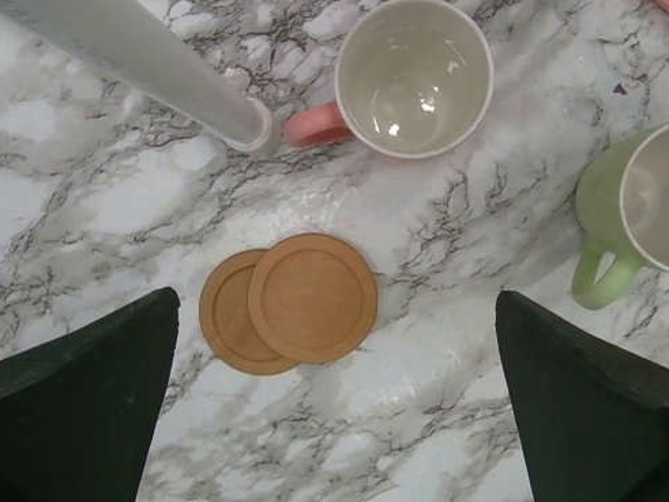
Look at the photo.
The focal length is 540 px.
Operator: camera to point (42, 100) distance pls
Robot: 39.7 cm
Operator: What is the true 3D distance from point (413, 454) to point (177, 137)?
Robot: 28.5 cm
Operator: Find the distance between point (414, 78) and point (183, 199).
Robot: 18.5 cm
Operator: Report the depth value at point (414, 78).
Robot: 35.2 cm
